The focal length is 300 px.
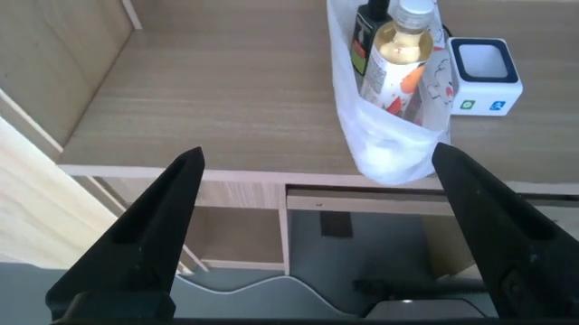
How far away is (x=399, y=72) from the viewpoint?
0.354m

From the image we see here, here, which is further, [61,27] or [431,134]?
[61,27]

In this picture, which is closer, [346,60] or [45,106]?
[346,60]

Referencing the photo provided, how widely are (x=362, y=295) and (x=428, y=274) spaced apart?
9.54 inches

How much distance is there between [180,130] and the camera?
1.474ft

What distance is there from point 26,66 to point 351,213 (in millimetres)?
1003

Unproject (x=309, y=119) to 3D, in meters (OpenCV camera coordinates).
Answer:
(0.032, -0.077, 0.464)

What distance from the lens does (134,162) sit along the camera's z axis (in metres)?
0.418

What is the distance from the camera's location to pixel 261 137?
17.42 inches

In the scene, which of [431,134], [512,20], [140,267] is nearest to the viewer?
[140,267]

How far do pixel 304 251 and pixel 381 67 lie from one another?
0.819 metres

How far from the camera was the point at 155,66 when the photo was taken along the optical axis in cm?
53.1

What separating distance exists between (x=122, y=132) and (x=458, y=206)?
0.463 metres

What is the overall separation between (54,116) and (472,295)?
1.194 m

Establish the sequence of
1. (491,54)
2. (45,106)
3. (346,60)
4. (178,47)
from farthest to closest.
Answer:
(178,47), (491,54), (45,106), (346,60)

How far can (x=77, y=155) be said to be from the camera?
16.76 inches

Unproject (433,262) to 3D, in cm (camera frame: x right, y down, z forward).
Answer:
(48.4, 30.9, 101.1)

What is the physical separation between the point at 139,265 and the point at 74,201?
22.83 inches

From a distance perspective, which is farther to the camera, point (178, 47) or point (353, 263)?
point (353, 263)

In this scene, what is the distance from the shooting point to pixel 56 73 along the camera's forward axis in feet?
1.379

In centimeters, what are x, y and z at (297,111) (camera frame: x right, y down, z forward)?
(1.3, -9.2, 47.2)

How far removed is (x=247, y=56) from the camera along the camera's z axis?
1.798 feet

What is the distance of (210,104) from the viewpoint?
479 millimetres
